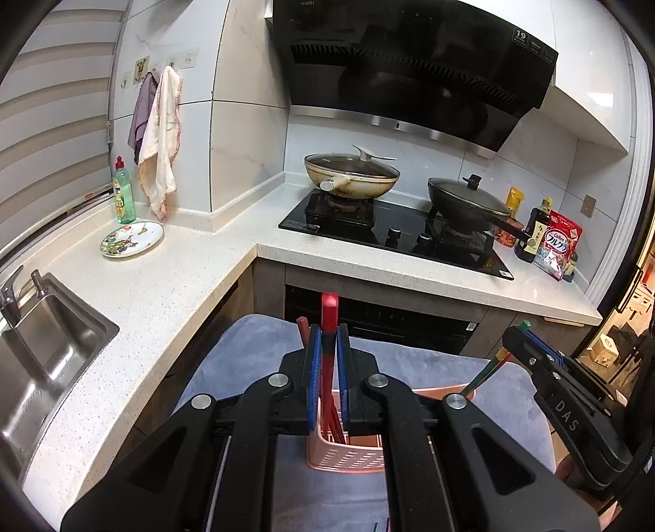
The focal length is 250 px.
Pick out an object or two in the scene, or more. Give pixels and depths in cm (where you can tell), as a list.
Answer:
- steel sink [49, 348]
- blue-grey cloth [254, 351]: 41.9 cm
- pink slotted utensil holder [348, 456]: 21.3 cm
- patterned plate [132, 239]: 54.3 cm
- darker red chopstick [301, 327]

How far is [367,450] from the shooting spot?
7.34 inches

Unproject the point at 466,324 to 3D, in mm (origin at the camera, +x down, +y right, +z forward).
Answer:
(179, 419, 664)

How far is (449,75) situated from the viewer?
1.920ft

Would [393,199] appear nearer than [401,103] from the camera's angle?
No

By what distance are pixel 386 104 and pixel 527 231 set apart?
75.1 centimetres

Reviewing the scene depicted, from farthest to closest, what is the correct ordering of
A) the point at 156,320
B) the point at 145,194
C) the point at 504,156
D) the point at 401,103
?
the point at 504,156 → the point at 401,103 → the point at 145,194 → the point at 156,320

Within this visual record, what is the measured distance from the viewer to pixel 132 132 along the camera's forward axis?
1.503 feet

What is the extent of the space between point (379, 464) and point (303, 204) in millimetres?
803

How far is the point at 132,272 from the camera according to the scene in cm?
44.8

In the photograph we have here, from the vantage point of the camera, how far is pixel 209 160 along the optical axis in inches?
21.44

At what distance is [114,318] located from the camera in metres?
0.334

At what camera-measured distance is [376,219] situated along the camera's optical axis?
869mm

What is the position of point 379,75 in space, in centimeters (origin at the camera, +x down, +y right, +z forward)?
(-67.3, 18.2, 69.0)

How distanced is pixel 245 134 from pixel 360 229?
0.471 m

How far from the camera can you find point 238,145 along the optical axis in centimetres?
65.9

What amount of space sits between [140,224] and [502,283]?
43.88 inches

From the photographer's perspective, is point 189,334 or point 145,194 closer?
point 189,334
